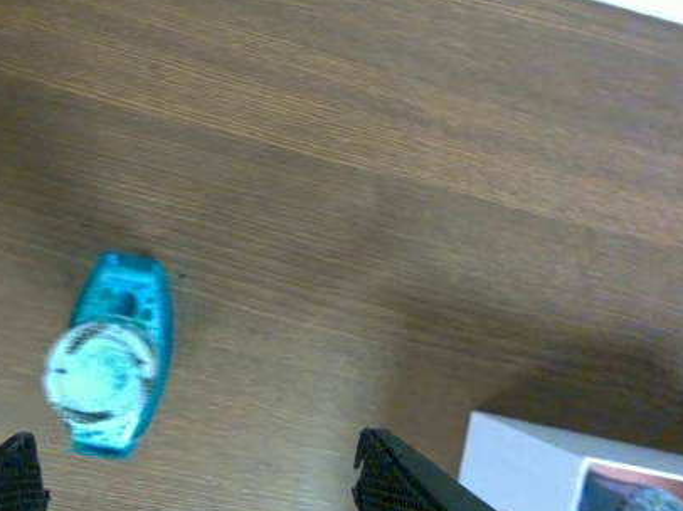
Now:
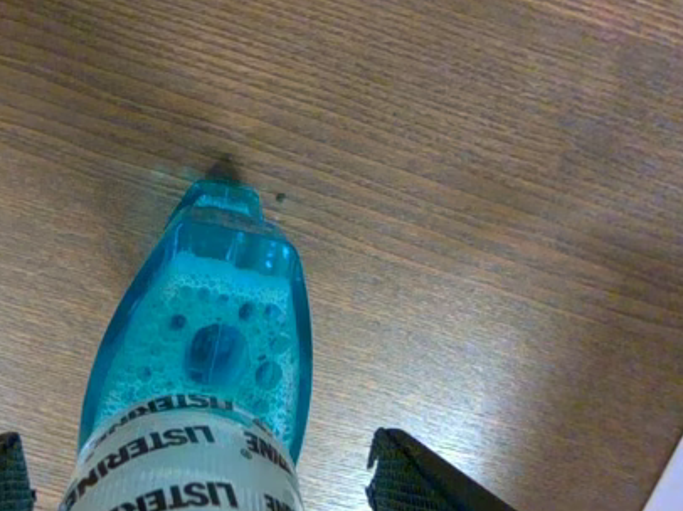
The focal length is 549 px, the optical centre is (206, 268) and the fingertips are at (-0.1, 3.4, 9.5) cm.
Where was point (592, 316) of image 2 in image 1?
[394, 344]
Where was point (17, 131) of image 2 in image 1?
[11, 242]
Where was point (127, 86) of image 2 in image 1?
[81, 212]
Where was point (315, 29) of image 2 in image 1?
[196, 175]
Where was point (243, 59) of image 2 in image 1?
[152, 194]
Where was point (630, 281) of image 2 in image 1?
[411, 319]
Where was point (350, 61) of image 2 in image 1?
[218, 192]
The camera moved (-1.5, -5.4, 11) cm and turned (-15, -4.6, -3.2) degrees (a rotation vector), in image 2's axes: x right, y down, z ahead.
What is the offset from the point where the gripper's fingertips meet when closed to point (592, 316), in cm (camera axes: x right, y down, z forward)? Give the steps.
In image 1: (394, 344)
Lens distortion: small
Corrected for the turn = (394, 344) rotated by (15, 4.6, 3.2) degrees = (443, 212)
Parallax in x = 443 − 592 = -149 px
Pixels from centre = 443 − 206 = 237 px
Depth = (focal length × move right − pixels from centre × move ahead) / parallax = (549 × (-1.5) − 237 × 11) / (-149) = (-823.5 − 2607) / (-149) = -3430.5 / (-149) = 23.0 cm
Right of the camera ≈ 16.4 cm
Down from the camera ≈ 2.1 cm
From the fingertips = (right, down, depth) − fingertips = (16.4, 2.1, 23.0) − (-0.1, 3.4, 9.5) = (16.5, -1.3, 13.5) cm
Would closing now pinch that exact spot? no
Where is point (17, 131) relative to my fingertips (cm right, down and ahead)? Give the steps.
In image 1: (11, 242)
Lens distortion: small
Corrected for the turn = (11, 242) rotated by (15, 4.6, 3.2) degrees = (57, 85)
Parallax in y = 85 − 131 = -46 px
Pixels from centre = 85 − 268 = -183 px
Depth = (focal length × move down − pixels from centre × move ahead) / parallax = (549 × (-5.4) − (-183) × 11) / (-46) = (-2964.6 − (-2013)) / (-46) = -951.6 / (-46) = 20.7 cm
Right of the camera = (x − centre x) × depth / focal length = (17 − 206) × 20.7 / 549 = -7.1 cm
Down from the camera = (y − centre y) × depth / focal length = (131 − 268) × 20.7 / 549 = -5.2 cm
From the fingertips = (right, down, depth) − fingertips = (-7.1, -5.2, 20.7) − (-0.1, 3.4, 9.5) = (-7.0, -8.6, 11.2) cm
Would closing now pinch that exact spot? no
